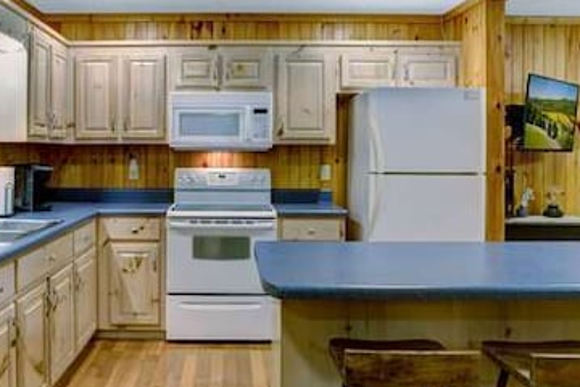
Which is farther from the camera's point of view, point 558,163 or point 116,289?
point 558,163

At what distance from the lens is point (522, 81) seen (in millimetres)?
4772

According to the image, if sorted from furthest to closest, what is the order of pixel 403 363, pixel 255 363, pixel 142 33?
1. pixel 142 33
2. pixel 255 363
3. pixel 403 363

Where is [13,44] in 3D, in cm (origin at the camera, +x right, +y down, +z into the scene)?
(-171, -92, 331)

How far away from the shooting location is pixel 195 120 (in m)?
4.11

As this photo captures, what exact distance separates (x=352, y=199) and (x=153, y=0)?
210 centimetres

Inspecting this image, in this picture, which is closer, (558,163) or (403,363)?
(403,363)

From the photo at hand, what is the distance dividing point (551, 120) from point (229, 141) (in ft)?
8.49

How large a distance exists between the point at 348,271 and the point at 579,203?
11.7 ft

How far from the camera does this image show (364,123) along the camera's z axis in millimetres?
3949

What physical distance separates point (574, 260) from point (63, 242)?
99.0 inches

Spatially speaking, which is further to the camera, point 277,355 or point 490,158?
point 490,158

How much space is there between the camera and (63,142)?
402 cm

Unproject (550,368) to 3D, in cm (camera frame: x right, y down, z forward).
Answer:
(72, 48, 169)

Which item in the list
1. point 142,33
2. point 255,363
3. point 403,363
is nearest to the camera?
point 403,363

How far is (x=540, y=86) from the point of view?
470 cm

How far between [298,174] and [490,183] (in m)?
1.42

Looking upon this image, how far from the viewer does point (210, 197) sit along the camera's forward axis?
4.37 metres

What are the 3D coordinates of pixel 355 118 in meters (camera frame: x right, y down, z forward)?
(0.48, -0.56, 4.28)

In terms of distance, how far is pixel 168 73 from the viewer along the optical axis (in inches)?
165

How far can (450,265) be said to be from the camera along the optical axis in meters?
2.15

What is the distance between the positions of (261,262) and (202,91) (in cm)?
232

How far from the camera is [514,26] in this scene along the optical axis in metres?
4.75
